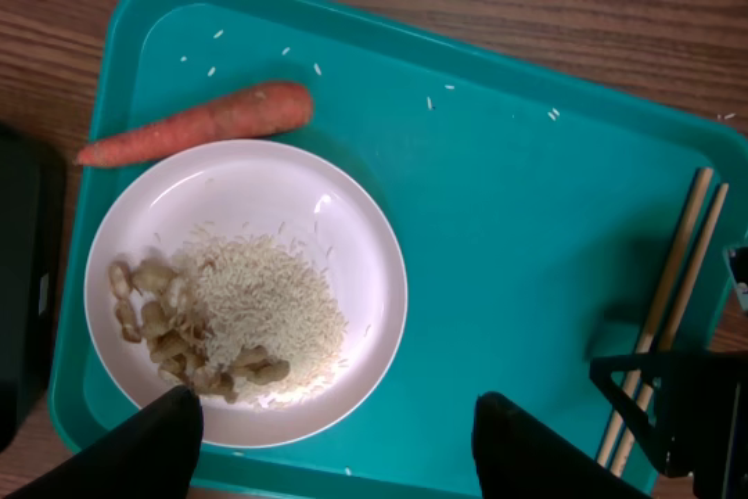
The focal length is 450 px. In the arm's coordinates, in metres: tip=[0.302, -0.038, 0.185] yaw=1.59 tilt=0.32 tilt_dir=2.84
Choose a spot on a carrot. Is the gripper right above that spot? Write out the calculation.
Carrot: pixel (265, 110)
Spot straight below the gripper: (306, 260)
Gap right in the picture ≈ -0.022 m
Gap up in the picture ≈ 0.084 m
Picture right, in the arm's axes = (cos(yaw), sin(yaw)) = (cos(1.59), sin(1.59)) = (-0.019, 1.000)
Picture up, in the arm's axes = (-sin(yaw), cos(yaw)) = (-1.000, -0.019)
Move = gap right * picture right + gap up * picture up = -0.022 * (-0.019, 1.000) + 0.084 * (-1.000, -0.019) = (-0.084, -0.024) m
Goal = tip + move = (0.302, -0.038) + (-0.084, -0.024) = (0.218, -0.062) m
Distance to move = sqrt((-0.084)^2 + (-0.024)^2) = 0.087 m
Lined up (within 0.02 m)? 0.087 >= 0.02, so no
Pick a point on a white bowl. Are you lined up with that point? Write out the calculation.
White bowl: pixel (232, 185)
Spot straight below the gripper: (306, 260)
Gap right in the picture ≈ -0.043 m
Gap up in the picture ≈ 0.045 m
Picture right, in the arm's axes = (cos(yaw), sin(yaw)) = (cos(1.59), sin(1.59)) = (-0.019, 1.000)
Picture up, in the arm's axes = (-sin(yaw), cos(yaw)) = (-1.000, -0.019)
Move = gap right * picture right + gap up * picture up = -0.043 * (-0.019, 1.000) + 0.045 * (-1.000, -0.019) = (-0.044, -0.044) m
Goal = tip + move = (0.302, -0.038) + (-0.044, -0.044) = (0.258, -0.082) m
Distance to move = sqrt((-0.044)^2 + (-0.044)^2) = 0.062 m
Lined up (within 0.02 m)? 0.062 >= 0.02, so no
